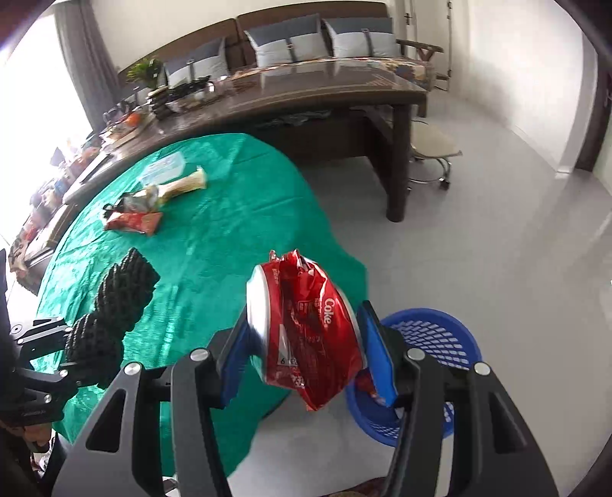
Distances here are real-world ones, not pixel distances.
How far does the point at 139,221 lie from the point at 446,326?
0.541 meters

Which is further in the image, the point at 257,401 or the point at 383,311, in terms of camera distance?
the point at 383,311

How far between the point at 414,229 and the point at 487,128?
153.5 cm

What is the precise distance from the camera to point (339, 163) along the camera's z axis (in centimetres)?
107.3

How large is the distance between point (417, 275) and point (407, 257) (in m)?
0.074

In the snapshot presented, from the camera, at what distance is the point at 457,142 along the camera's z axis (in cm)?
114.3

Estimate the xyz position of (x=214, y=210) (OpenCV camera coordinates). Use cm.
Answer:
(-12.2, -5.7, 29.7)

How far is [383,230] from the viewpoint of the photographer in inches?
31.77

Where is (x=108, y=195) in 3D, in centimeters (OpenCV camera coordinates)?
(-51.4, -15.2, 44.0)

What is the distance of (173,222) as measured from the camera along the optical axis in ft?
0.985

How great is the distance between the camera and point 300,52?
4.286 ft

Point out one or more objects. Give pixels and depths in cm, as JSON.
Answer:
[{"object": "red wrapper", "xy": [317, 344], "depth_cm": 9.8}, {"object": "red Coke can", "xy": [264, 306], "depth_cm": 9.8}, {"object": "stool", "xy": [432, 152], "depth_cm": 72.0}, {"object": "long dark wooden table", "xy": [306, 99], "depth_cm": 47.2}, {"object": "basket", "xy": [432, 337], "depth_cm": 41.3}]

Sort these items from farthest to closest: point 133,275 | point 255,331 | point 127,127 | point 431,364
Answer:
point 127,127, point 133,275, point 255,331, point 431,364

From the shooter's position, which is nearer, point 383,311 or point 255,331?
point 255,331

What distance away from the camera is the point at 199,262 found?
0.246 m

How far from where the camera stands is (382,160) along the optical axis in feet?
2.496

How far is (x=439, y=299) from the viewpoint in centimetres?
62.5

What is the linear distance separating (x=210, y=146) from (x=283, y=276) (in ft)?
1.476
